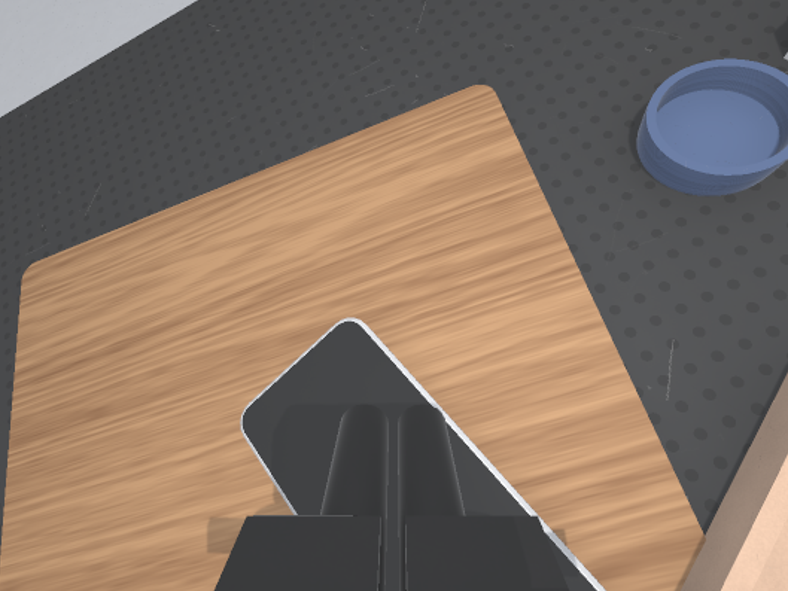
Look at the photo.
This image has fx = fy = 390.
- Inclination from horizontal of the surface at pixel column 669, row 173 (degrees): 87
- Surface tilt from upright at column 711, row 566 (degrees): 0
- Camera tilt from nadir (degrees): 25
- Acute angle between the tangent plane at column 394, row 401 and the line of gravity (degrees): 90
